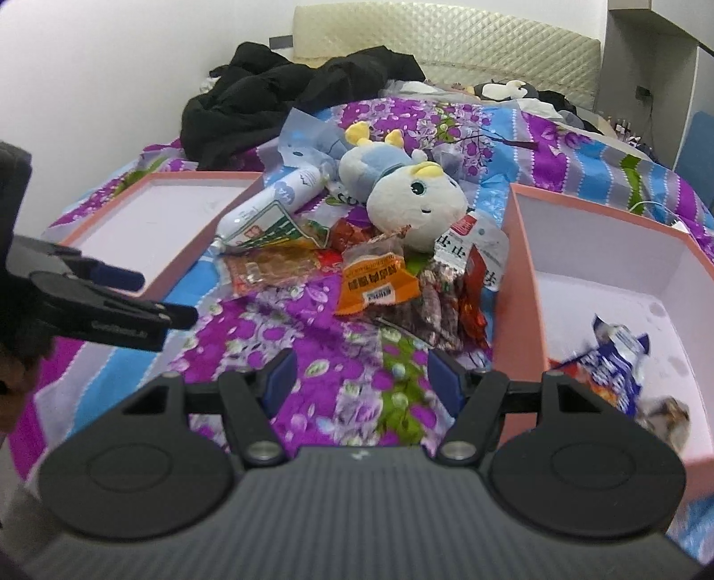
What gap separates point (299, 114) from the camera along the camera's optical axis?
1.742ft

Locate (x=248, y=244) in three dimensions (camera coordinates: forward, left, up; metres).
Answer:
(0.400, 0.144, 0.038)

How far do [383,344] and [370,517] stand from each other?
271 millimetres

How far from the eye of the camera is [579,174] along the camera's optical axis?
22.27 inches

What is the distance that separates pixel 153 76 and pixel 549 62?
2.08m

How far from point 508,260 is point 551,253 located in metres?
0.13

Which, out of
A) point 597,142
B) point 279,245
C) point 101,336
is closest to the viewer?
point 101,336

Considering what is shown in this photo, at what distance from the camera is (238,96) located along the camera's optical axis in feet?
2.30

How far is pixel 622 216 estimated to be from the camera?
0.33m

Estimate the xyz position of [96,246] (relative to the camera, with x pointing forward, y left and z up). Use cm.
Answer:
(45.6, 48.5, 5.1)

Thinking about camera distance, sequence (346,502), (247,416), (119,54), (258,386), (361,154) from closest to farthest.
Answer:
(346,502) → (247,416) → (258,386) → (361,154) → (119,54)

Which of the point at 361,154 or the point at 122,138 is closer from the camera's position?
the point at 361,154

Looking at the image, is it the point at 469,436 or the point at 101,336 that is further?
the point at 101,336

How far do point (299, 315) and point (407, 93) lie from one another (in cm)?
83.9

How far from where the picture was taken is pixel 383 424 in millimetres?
247

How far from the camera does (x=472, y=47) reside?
4.719 feet

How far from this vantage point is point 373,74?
798 millimetres

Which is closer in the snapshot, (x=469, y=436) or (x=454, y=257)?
(x=469, y=436)

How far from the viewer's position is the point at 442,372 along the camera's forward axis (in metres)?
0.11

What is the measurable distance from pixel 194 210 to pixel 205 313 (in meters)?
0.27

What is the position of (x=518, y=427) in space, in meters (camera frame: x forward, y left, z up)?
(0.163, -0.091, -0.089)

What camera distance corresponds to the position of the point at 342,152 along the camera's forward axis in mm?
566

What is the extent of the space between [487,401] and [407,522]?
42 mm
